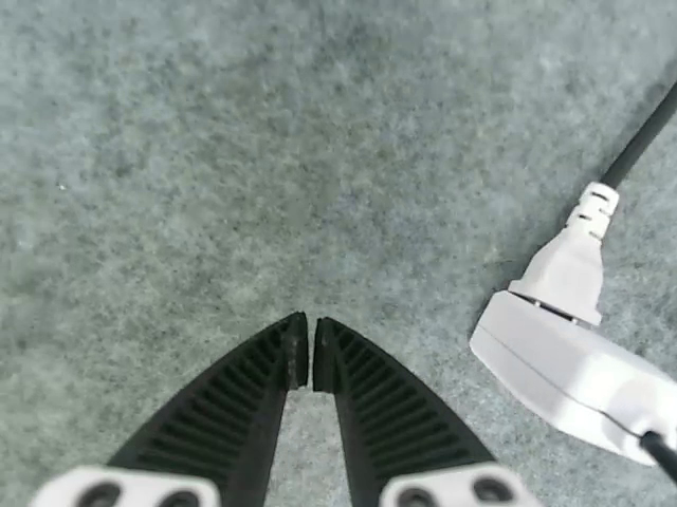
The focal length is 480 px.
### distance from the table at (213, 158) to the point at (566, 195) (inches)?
4.1

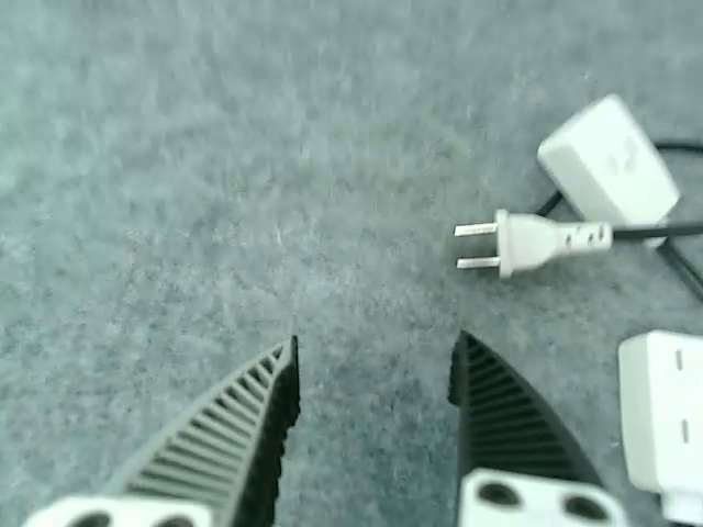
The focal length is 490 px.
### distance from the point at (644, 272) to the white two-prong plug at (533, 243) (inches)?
2.1

